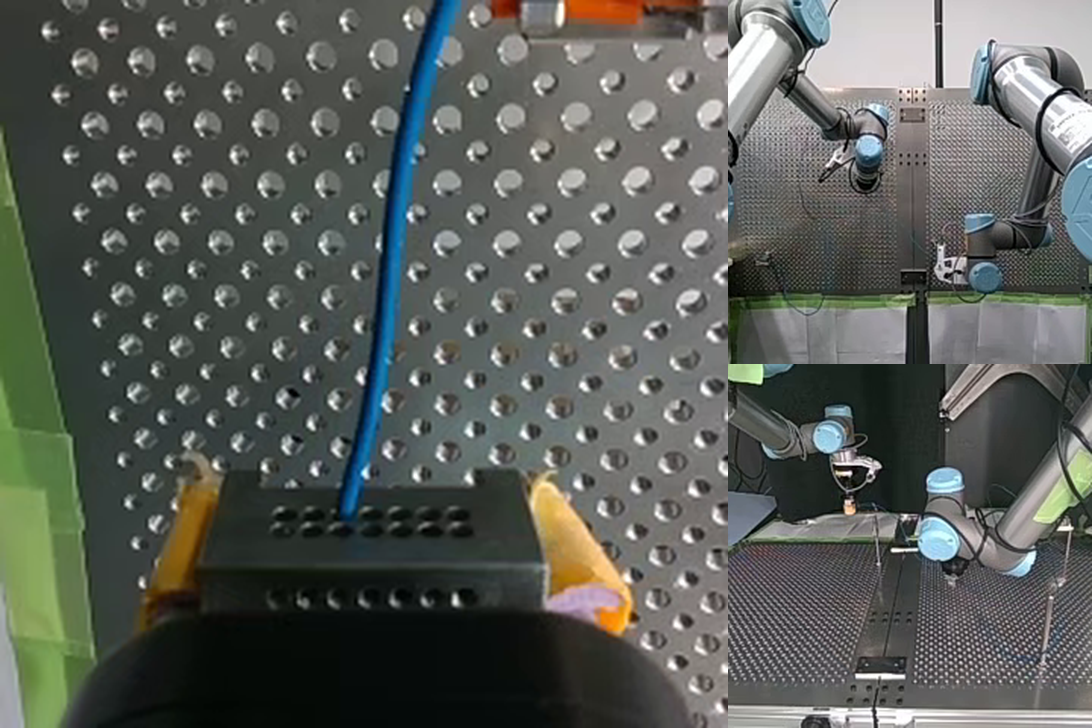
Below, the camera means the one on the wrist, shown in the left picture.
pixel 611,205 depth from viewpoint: 297 mm.
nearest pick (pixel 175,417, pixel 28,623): Pixel 175,417.
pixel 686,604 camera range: 352 mm.
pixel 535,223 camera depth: 303 mm.
